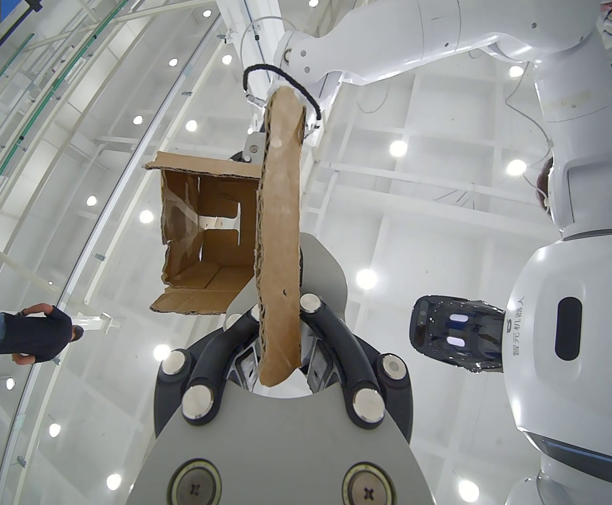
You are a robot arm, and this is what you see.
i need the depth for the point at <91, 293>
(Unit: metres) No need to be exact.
3.6 m

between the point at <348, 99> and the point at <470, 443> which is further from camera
the point at <348, 99>

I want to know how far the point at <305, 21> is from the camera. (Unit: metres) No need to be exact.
3.9 m

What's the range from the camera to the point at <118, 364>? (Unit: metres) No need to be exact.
3.9 m

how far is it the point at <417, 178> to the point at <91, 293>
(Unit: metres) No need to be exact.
5.5 m

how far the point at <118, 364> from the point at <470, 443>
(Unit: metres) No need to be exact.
5.5 m

